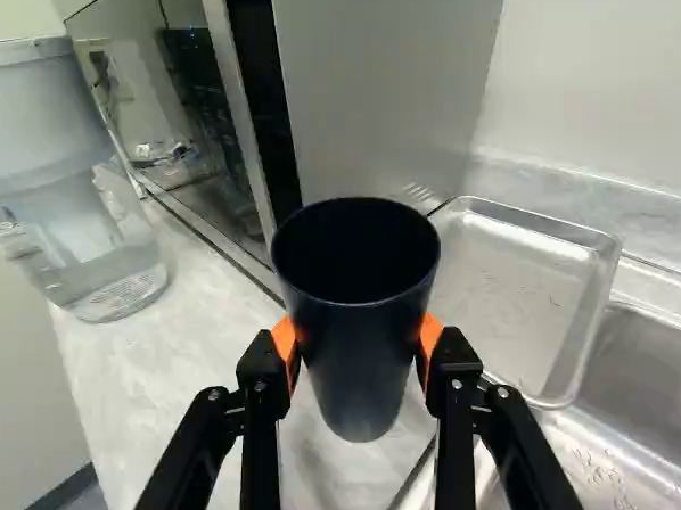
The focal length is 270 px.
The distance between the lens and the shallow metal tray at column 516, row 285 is 32.0 cm.
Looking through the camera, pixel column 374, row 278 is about 16.7 cm away.
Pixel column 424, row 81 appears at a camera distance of 28.4 cm.
